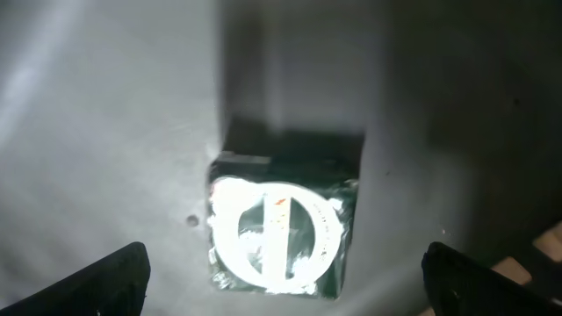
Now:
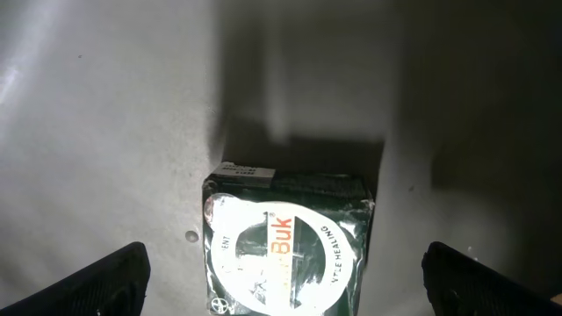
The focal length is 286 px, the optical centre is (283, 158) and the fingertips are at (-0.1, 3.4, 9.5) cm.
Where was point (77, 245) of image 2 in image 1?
[82, 234]
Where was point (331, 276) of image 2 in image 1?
[321, 248]
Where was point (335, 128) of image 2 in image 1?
[323, 121]
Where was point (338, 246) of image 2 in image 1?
[326, 221]
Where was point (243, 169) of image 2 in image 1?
[243, 157]
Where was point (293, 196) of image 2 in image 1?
[289, 176]
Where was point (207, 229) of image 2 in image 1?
[210, 211]
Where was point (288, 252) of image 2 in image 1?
[283, 229]
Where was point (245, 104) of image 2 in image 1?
[245, 97]
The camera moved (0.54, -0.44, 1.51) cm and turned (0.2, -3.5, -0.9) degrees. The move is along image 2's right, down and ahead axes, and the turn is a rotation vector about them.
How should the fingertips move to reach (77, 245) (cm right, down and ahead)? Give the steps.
In image 1: (82, 234)
Lens distortion: small
With the camera's turn undone = (82, 234) rotated by (-0.2, 3.5, 0.9) degrees = (106, 229)
Disparity in x = 106 - 77 = 29 px
Pixels from centre = 106 - 283 = -177 px
Depth = (focal length × move right - pixels from centre × move ahead) / disparity = (286 × 0.54 - (-177) × 1.51) / 29 = (154.44 - (-267.27)) / 29 = 421.71 / 29 = 14.5 cm
Right of the camera ≈ -10.6 cm
Down from the camera ≈ 4.5 cm
Offset = (right, down, depth) - fingertips = (-10.6, 4.5, 14.5) - (-0.1, 3.4, 9.5) = (-10.5, 1.1, 5.0) cm
Would the fingertips close on that exact spot? no
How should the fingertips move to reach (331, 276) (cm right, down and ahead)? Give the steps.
In image 1: (321, 248)
Lens distortion: small
With the camera's turn undone = (321, 248) rotated by (-0.2, 3.5, 0.9) degrees = (338, 251)
Disparity in y = 251 - 276 = -25 px
Pixels from centre = 251 - 158 = 93 px
Depth = (focal length × move down - pixels from centre × move ahead) / disparity = (286 × (-0.44) - 93 × 1.51) / (-25) = (-125.84 - 140.43) / (-25) = -266.27 / (-25) = 10.7 cm
Right of the camera = (x - centre x) × depth / focal length = (331 - 283) × 10.7 / 286 = 1.8 cm
Down from the camera = (y - centre y) × depth / focal length = (276 - 158) × 10.7 / 286 = 4.4 cm
Offset = (right, down, depth) - fingertips = (1.8, 4.4, 10.7) - (-0.1, 3.4, 9.5) = (1.9, 1.0, 1.2) cm
Would the fingertips close on that exact spot? maybe
